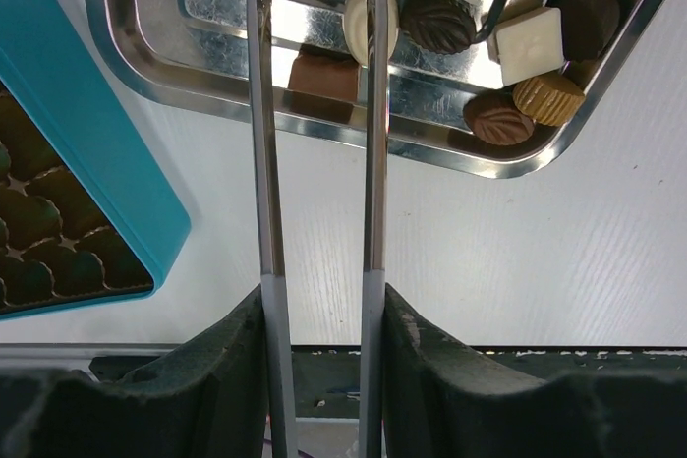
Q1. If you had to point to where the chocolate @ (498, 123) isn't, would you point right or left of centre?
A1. left

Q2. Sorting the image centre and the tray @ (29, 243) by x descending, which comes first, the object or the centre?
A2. the centre

